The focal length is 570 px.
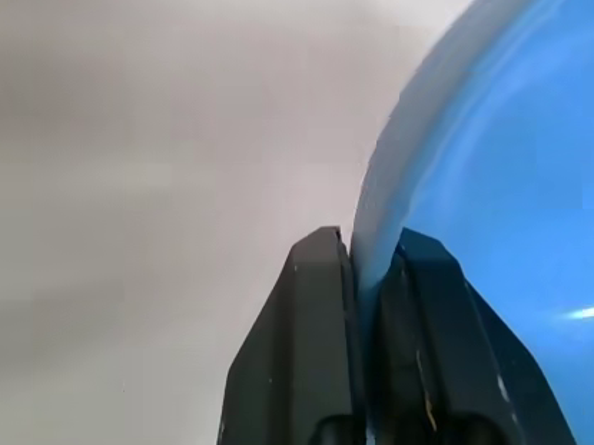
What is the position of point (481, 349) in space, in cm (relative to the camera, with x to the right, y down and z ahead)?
(2.1, 1.4, 6.5)

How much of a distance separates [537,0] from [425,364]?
4.2 centimetres

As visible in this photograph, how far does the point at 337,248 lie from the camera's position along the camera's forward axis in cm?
7.9

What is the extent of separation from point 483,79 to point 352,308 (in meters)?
0.031

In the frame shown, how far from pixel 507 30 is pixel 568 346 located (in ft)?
0.331

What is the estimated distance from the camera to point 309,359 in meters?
0.065

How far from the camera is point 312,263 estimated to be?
0.075m

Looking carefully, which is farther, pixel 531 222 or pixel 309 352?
pixel 531 222

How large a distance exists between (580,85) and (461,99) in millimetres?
62

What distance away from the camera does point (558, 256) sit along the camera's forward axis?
0.413 ft

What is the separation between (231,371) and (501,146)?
0.245 feet

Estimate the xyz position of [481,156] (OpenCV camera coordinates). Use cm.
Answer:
(3.7, -1.3, 11.3)

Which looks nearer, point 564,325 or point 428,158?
point 428,158

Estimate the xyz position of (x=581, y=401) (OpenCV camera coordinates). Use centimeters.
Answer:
(6.8, 4.3, 13.7)

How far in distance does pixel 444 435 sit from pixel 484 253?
68 millimetres

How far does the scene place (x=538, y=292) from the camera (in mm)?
130

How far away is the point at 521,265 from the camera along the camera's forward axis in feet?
0.413

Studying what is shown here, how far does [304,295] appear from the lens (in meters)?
0.071

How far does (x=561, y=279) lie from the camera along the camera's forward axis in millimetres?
129

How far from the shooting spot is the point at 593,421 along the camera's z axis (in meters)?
0.137
